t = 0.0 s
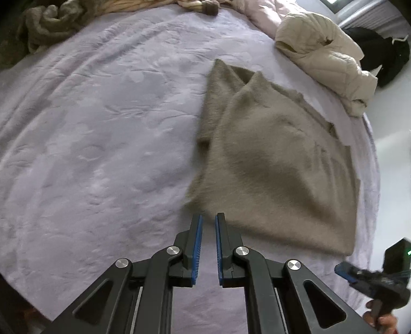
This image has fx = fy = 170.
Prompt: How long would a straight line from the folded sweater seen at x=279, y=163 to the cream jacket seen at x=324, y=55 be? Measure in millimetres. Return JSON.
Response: {"result_mm": 405}

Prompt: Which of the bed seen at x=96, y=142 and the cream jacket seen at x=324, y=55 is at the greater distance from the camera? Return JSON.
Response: {"result": "cream jacket"}

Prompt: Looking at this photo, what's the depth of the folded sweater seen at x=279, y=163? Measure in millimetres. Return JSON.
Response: {"result_mm": 209}

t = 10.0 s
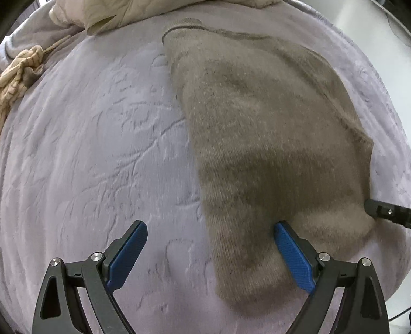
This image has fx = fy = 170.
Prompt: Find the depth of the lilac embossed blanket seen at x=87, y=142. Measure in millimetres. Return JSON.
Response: {"result_mm": 149}

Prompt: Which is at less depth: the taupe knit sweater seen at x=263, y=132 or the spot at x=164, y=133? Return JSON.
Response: {"result": "taupe knit sweater seen at x=263, y=132"}

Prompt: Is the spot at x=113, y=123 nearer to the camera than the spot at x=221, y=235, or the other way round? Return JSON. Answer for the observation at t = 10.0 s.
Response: {"result": "spot at x=221, y=235"}

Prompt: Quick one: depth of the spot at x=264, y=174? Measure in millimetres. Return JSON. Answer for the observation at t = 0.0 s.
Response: {"result_mm": 201}

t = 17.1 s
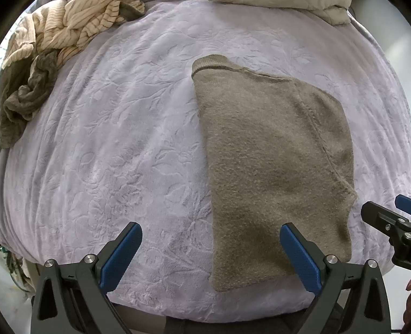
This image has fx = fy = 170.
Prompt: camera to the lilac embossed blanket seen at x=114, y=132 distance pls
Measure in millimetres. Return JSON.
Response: {"result_mm": 205}

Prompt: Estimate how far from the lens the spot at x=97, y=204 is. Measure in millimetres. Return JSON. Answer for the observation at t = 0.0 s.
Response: {"result_mm": 135}

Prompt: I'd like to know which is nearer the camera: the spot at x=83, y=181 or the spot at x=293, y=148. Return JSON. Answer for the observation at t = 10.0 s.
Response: {"result": "spot at x=293, y=148"}

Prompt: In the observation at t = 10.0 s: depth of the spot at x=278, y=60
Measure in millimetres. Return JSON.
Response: {"result_mm": 148}

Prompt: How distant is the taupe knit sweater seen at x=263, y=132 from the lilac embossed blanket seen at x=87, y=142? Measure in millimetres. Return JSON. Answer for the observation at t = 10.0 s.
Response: {"result_mm": 176}

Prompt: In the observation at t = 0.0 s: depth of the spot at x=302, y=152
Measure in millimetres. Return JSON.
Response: {"result_mm": 238}

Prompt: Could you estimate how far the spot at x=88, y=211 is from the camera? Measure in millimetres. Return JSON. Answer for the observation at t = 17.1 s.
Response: {"result_mm": 186}

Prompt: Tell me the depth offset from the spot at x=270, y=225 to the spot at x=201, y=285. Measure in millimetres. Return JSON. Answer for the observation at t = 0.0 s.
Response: {"result_mm": -49}

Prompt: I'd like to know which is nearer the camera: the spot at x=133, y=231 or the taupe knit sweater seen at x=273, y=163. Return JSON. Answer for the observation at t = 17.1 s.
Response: {"result": "spot at x=133, y=231"}

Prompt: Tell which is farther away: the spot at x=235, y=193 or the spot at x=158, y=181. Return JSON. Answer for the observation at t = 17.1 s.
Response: {"result": "spot at x=158, y=181"}

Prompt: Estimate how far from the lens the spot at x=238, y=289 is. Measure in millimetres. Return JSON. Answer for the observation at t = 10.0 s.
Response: {"result_mm": 86}

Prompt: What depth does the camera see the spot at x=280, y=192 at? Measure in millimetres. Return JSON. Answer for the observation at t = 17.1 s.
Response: {"result_mm": 150}

